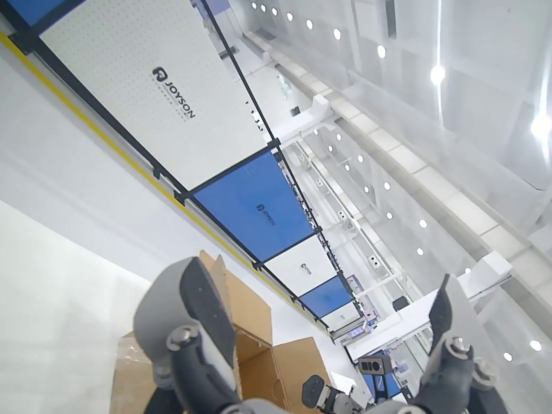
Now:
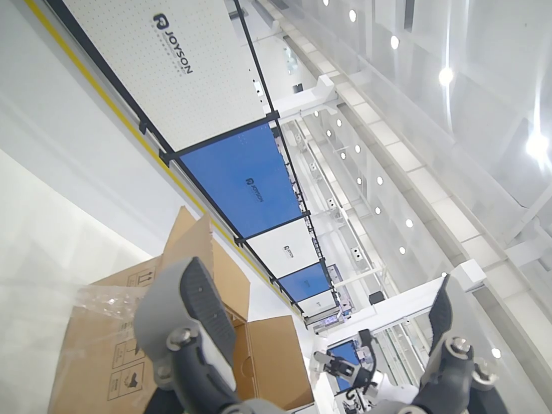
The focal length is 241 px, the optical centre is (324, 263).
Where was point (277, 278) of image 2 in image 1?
[298, 296]
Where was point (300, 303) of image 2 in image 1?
[324, 318]
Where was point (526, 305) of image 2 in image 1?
out of view
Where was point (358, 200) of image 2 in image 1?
[368, 208]
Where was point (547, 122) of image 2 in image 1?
[551, 102]
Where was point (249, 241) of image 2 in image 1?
[267, 264]
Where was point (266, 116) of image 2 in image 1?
[268, 145]
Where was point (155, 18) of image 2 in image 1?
[154, 72]
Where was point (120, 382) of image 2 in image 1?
out of view
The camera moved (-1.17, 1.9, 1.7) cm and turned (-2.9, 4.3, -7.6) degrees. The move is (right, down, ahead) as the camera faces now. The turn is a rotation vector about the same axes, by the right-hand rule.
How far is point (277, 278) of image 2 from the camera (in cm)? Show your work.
Match in image 1: (298, 296)
Lens distortion: small
Without the rotation = (298, 296) rotated by (2.9, -4.3, 7.6) degrees = (276, 279)
Disparity in x = 276 - 277 = -1 px, too small to triangulate
Depth: about 469.5 cm
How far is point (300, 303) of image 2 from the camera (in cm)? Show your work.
Match in image 1: (324, 318)
Lens distortion: small
Without the rotation = (324, 318) rotated by (2.9, -4.3, 7.6) degrees = (300, 304)
Disparity in y = 304 - 303 = 1 px, too small to triangulate
Depth: about 597.7 cm
